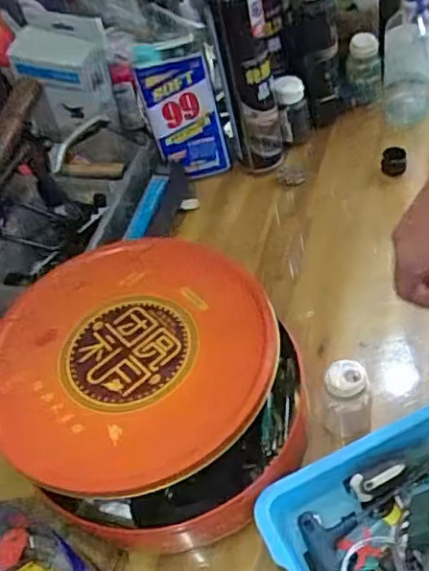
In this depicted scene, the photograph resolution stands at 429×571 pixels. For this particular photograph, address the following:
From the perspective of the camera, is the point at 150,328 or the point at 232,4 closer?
the point at 150,328

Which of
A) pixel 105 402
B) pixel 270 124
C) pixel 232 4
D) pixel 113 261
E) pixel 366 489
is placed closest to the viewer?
pixel 366 489

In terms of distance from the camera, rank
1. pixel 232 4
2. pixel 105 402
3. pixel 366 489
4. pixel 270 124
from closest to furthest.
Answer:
pixel 366 489
pixel 105 402
pixel 232 4
pixel 270 124

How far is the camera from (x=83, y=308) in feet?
2.074

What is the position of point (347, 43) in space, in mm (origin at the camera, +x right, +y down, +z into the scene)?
(203, -354, 926)

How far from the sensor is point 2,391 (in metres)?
0.592

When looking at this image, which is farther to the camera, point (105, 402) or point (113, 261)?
point (113, 261)

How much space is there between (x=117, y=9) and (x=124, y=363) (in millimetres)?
600

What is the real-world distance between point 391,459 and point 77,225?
482 mm

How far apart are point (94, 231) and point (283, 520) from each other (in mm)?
442

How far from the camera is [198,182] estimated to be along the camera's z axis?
0.889 metres

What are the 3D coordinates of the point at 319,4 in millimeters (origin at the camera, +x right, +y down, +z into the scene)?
(144, -365, 835)

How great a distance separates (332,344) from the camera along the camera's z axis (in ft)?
2.193

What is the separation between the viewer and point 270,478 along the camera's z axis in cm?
51.7

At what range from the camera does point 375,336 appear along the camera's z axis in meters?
0.656

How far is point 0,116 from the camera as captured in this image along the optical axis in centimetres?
86.9

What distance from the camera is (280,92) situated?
33.36 inches

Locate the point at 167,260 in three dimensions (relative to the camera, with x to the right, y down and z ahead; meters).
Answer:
(-0.045, -0.023, 0.647)

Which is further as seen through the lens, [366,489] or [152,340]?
[152,340]

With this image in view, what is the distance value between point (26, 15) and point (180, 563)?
709 mm

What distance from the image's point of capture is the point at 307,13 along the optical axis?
0.857 m

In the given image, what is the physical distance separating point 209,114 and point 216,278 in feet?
0.987

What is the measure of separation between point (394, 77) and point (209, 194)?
33.8cm
